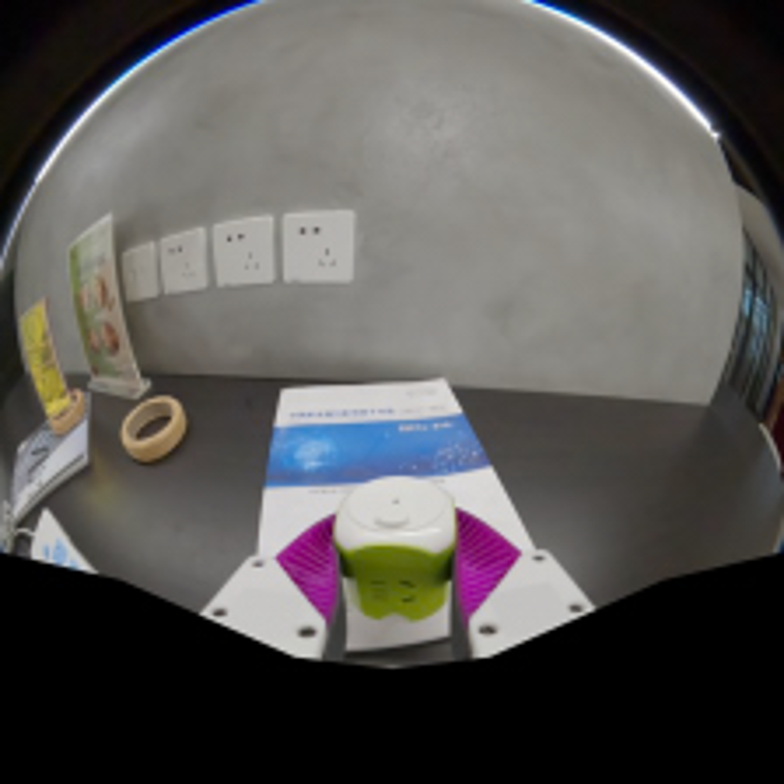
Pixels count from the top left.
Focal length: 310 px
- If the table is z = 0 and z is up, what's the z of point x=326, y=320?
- About 93 millimeters
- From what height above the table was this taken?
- About 237 millimeters
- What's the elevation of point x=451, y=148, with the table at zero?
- About 320 millimeters
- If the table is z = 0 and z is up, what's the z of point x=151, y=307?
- About 126 millimeters
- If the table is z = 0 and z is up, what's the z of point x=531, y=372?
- About 32 millimeters
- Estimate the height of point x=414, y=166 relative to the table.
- About 290 millimeters
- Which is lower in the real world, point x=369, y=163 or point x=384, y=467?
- Point x=384, y=467
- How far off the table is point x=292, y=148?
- About 320 millimeters
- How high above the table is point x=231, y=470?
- About 0 millimeters
